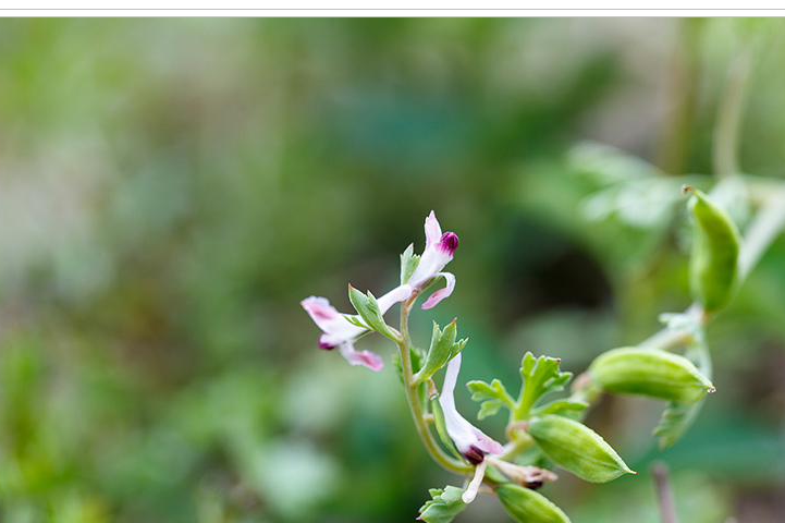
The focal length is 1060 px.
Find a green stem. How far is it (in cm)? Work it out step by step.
Location: (414, 399)
Opposite edges: (403, 303), (446, 469)
Size in the image = √((446 - 403)² + (469 - 303)²) = 171 px
True size ≈ 1.8 cm
Depth = focal length × true size / size in the image = 1060 × 1.8 / 171 = 11.2 cm
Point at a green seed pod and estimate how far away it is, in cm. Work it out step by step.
Location: (650, 375)
Opposite edges: (590, 364), (714, 387)
Size in the image = √((714 - 590)² + (387 - 364)²) = 126 px
True size ≈ 1.5 cm
Depth = focal length × true size / size in the image = 1060 × 1.5 / 126 = 12.6 cm
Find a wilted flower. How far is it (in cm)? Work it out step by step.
Location: (465, 429)
Opposite edges: (446, 364), (476, 494)
Size in the image = √((476 - 446)² + (494 - 364)²) = 133 px
True size ≈ 1.4 cm
Depth = focal length × true size / size in the image = 1060 × 1.4 / 133 = 11.2 cm
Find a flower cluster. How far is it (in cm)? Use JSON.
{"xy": [457, 432], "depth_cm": 11.4}
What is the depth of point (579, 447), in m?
0.12
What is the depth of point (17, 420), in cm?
19.9
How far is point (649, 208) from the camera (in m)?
0.19
